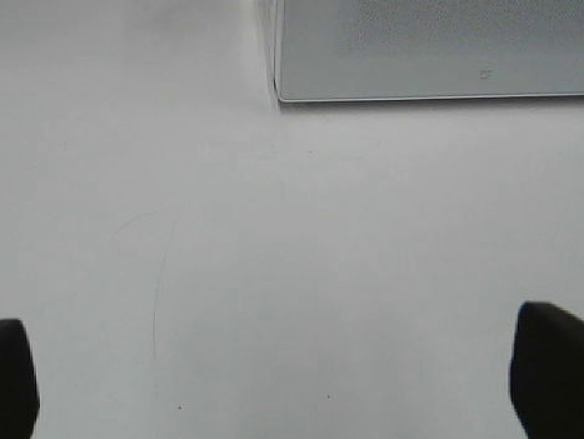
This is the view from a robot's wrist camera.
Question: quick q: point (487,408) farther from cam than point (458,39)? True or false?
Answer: false

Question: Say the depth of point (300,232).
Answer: 430 millimeters

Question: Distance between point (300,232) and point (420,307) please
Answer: 96 millimeters

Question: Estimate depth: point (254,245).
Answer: 421 millimeters

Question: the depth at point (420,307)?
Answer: 392 millimeters

